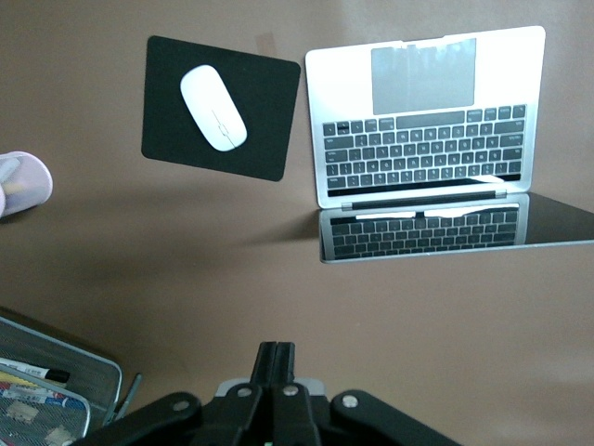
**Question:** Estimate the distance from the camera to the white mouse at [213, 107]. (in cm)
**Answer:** 46.9

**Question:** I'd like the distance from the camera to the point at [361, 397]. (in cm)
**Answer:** 11.1

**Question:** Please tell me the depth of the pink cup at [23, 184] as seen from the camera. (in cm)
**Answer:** 48.4

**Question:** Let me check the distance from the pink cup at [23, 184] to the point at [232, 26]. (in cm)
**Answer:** 35.2

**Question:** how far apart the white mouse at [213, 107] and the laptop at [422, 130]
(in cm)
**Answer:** 28.0

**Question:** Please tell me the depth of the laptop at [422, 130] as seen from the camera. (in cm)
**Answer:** 48.5

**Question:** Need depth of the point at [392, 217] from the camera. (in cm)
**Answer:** 45.4

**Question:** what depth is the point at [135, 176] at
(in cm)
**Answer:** 52.2

